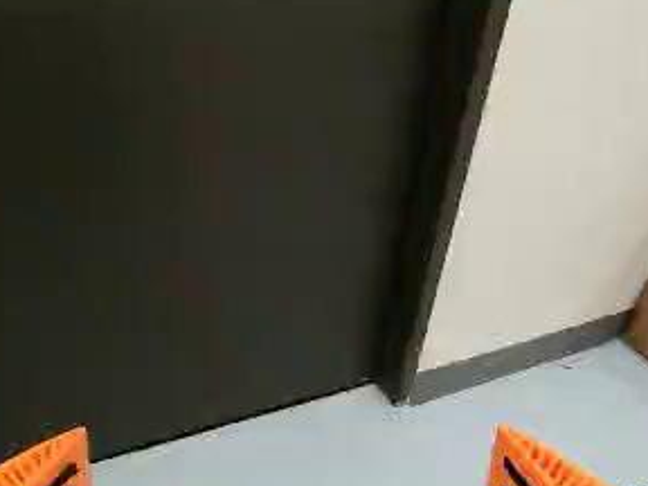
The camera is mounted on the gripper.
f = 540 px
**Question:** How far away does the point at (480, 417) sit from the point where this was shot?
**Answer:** 118.9 centimetres

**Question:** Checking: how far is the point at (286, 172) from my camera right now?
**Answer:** 88.7 centimetres

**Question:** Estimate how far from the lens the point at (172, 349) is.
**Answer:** 96.7 centimetres

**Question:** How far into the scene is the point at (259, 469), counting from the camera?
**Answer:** 103.3 centimetres

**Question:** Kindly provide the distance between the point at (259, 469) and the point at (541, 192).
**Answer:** 76.5 centimetres

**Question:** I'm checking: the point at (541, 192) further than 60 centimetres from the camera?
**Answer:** yes

